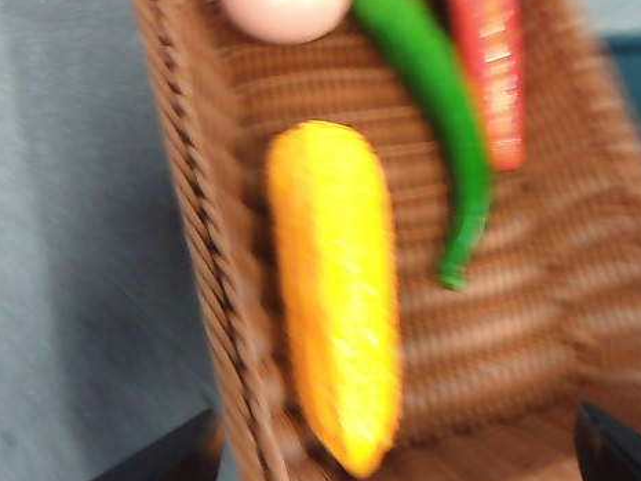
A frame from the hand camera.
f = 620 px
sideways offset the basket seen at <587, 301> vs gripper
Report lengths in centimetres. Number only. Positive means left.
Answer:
-8.5
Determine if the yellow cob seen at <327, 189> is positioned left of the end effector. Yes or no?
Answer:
yes
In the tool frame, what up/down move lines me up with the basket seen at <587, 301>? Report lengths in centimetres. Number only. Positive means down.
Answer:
4.1
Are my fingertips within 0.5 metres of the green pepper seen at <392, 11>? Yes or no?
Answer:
yes
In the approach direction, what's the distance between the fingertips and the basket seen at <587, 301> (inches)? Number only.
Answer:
6.3
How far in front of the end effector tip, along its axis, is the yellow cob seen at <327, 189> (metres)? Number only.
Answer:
0.134
